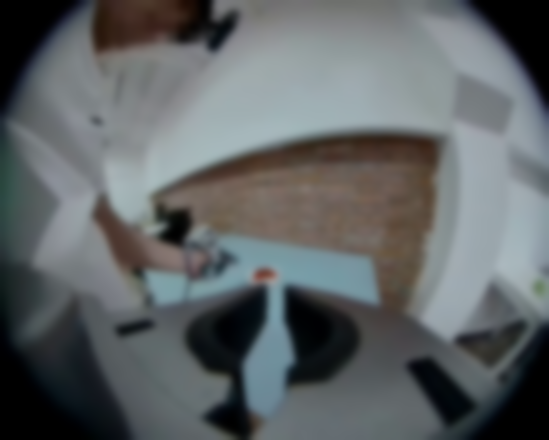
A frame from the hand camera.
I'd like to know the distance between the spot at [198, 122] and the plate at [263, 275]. 59.9 inches
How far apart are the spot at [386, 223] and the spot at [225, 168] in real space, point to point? 51.0 inches
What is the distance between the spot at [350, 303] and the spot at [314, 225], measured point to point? 29.8 inches
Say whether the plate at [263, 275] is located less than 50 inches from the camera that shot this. yes
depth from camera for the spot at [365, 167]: 23.1 inches
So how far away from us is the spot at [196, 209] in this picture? 60.1 inches
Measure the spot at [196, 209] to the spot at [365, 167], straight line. 70.0 inches
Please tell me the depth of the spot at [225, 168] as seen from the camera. 43.9 inches
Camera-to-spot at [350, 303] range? 2.7 inches
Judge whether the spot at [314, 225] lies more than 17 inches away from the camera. yes
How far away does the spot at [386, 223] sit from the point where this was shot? 22.9 inches
